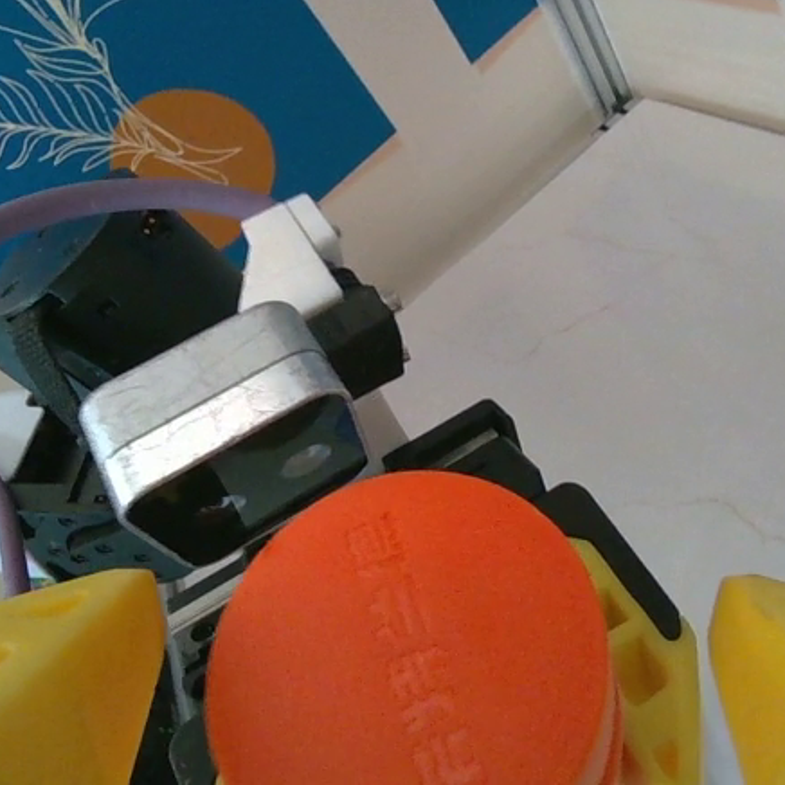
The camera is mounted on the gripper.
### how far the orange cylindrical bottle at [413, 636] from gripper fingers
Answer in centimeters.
About 1.2 centimeters.

